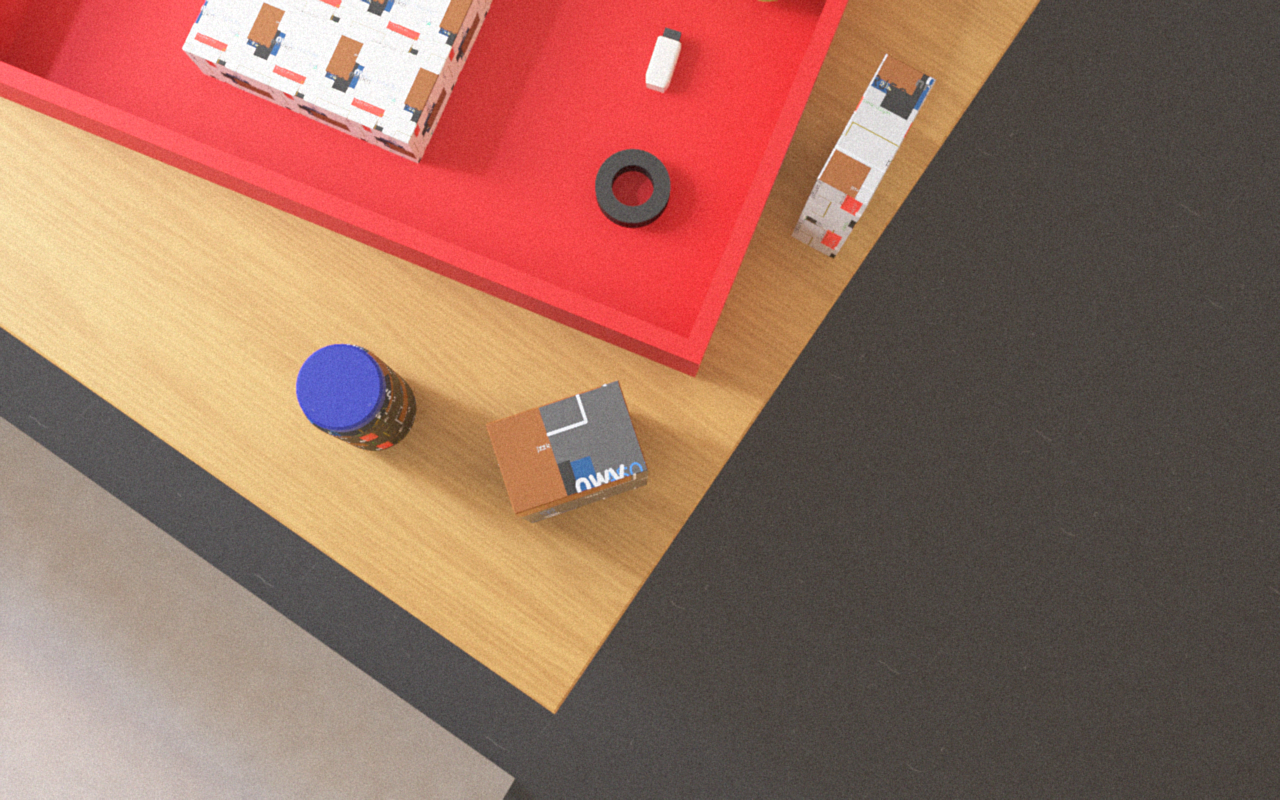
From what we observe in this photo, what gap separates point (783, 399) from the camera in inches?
77.87

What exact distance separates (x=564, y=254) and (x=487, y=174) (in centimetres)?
8.6

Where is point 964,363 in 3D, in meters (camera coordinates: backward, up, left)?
(-1.984, 0.047, -0.422)

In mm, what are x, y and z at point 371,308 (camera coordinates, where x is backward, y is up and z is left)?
(-1160, 70, 204)

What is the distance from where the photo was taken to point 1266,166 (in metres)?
2.015

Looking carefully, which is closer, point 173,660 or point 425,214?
point 425,214

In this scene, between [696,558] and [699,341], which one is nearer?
[699,341]

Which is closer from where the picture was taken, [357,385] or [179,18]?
[357,385]

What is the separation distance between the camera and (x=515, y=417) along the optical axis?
3.241 feet

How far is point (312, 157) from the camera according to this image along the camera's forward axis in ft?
3.840

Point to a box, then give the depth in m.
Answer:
[569, 453], 0.985 m

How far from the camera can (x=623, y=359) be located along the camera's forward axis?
115.6cm

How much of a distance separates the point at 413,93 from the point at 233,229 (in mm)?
180

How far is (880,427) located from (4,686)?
4.007 ft

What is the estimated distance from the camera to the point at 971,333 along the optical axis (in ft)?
6.524

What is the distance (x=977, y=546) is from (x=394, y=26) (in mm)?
1134

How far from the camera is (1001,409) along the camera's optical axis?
6.487 feet

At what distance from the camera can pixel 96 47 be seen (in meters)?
1.180
